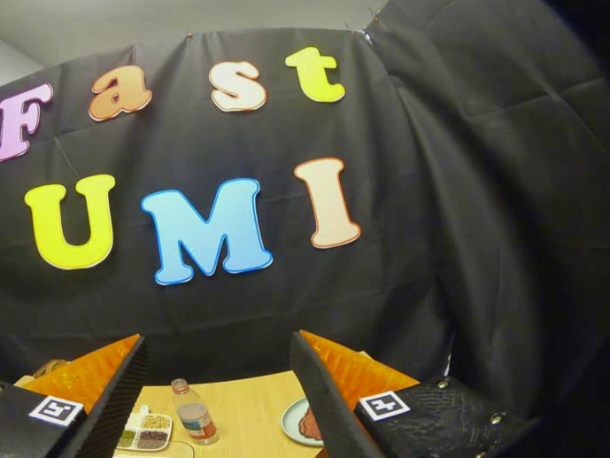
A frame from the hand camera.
What depth does the camera see the spot at (15, 381) at? Roughly is fine. Say it as you would aloud.
forty-six centimetres
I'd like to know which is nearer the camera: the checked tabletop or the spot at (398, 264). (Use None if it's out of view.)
None
